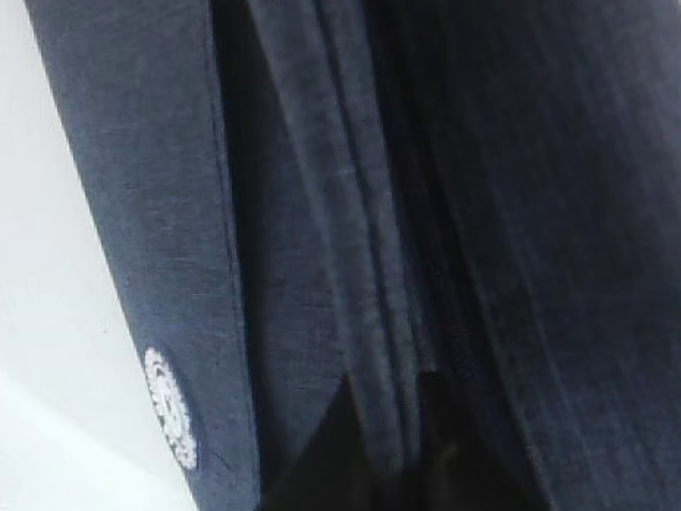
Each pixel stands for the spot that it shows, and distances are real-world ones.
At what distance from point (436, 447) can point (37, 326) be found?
22.5 centimetres

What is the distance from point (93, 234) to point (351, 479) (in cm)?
21.9

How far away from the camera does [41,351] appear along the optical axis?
27.9 cm

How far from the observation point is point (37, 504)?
0.28 m

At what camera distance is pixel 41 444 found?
281 millimetres

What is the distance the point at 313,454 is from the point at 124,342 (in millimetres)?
207

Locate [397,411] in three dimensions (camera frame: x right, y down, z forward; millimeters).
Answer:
(7, 20, 94)

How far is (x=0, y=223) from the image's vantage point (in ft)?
0.90

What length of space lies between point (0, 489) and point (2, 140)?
0.13m

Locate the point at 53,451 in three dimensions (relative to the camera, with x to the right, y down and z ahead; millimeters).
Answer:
(-108, 74, 282)

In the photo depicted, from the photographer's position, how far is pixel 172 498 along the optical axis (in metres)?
0.29

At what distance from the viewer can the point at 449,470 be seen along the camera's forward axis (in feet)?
0.28

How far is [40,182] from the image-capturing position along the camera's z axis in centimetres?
27.6

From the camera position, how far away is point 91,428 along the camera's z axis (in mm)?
284

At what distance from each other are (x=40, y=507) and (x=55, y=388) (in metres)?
0.04

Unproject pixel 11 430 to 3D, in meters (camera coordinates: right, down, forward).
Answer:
(-0.122, 0.065, 0.279)

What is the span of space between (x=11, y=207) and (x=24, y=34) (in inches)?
2.49

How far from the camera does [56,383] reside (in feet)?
0.92
